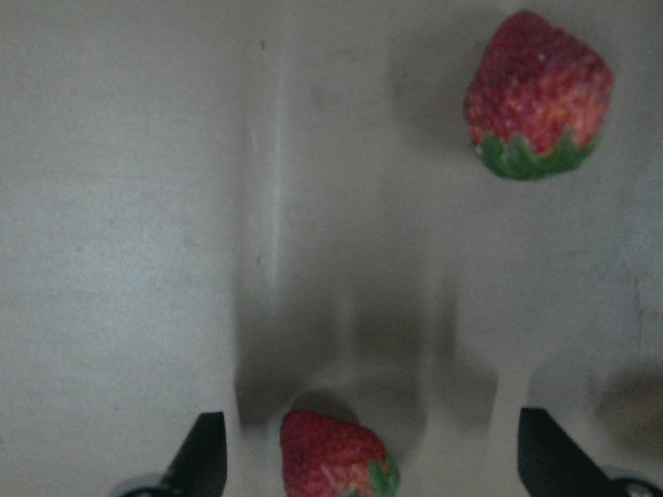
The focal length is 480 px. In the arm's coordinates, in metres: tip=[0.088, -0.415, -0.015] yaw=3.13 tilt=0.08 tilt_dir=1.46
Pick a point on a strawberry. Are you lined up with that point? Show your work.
Strawberry: pixel (537, 98)
Going straight down, the gripper lands at: (369, 423)
Gap right in the image ≈ 0.034 m
Gap up in the image ≈ 0.098 m
Image right, in the arm's axes = (cos(yaw), sin(yaw)) = (cos(3.13), sin(3.13)) = (-1.000, 0.012)
Image up, in the arm's axes = (-sin(yaw), cos(yaw)) = (-0.012, -1.000)
Move = gap right × image right + gap up × image up = 0.034 × (-1.000, 0.012) + 0.098 × (-0.012, -1.000) = (-0.035, -0.098) m
Target = tip + move = (0.088, -0.415) + (-0.035, -0.098) = (0.053, -0.513) m
Length of the move = √((-0.035)² + (-0.098)²) = 0.104 m
Lined up (within 0.02 m)? 0.104 ≥ 0.02, so no
